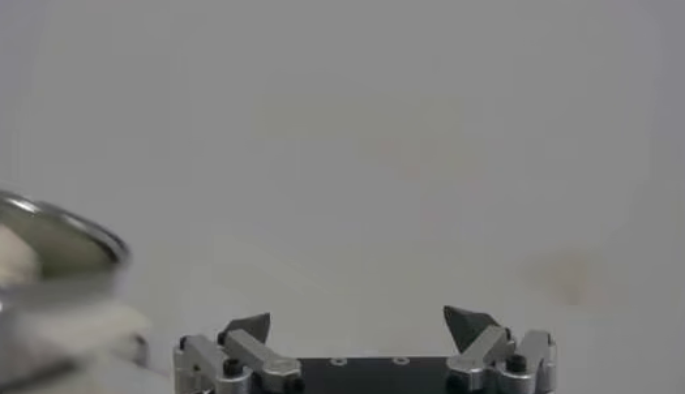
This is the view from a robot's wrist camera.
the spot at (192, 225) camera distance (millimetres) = 619
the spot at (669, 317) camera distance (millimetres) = 511
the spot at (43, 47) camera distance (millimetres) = 693
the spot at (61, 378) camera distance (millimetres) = 291
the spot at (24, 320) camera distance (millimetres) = 255
